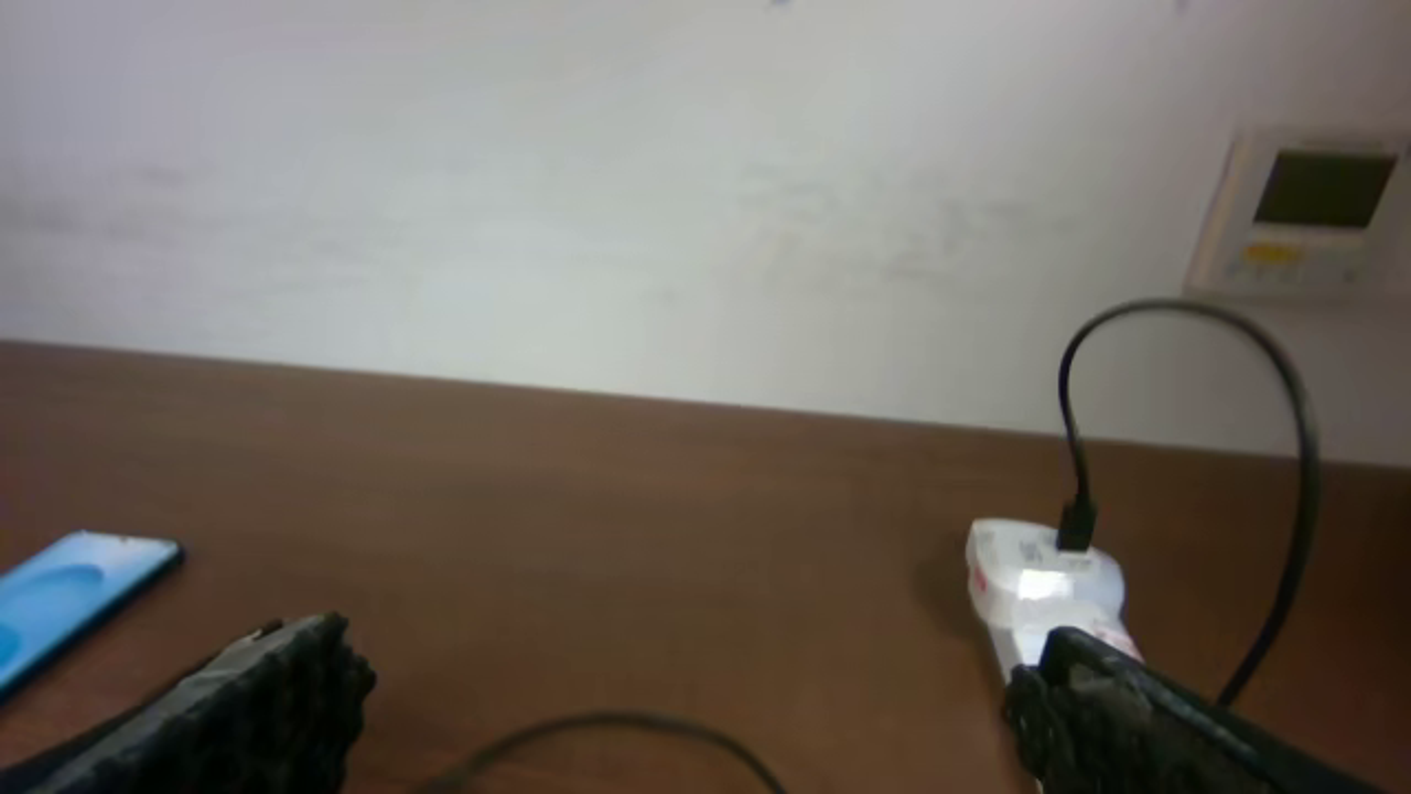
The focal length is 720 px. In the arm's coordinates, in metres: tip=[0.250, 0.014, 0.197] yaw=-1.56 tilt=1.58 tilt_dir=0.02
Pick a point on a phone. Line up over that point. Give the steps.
Phone: pixel (71, 585)
Where the gripper would land: below the picture
Offset right in the picture ≈ -0.334 m
Offset up in the picture ≈ 0.232 m
Picture right, in the arm's axes = (cos(yaw), sin(yaw)) = (cos(-1.56), sin(-1.56)) = (0.011, -1.000)
Picture up, in the arm's axes = (-sin(yaw), cos(yaw)) = (1.000, 0.011)
Move = offset right × picture right + offset up × picture up = -0.334 × (0.011, -1.000) + 0.232 × (1.000, 0.011) = (0.228, 0.337) m
New position = tip + move = (0.250, 0.014) + (0.228, 0.337) = (0.478, 0.351) m
Distance to move = √(0.228² + 0.337²) = 0.407 m
Already lined up (within 0.02 m)? 0.407 ≥ 0.02, so no
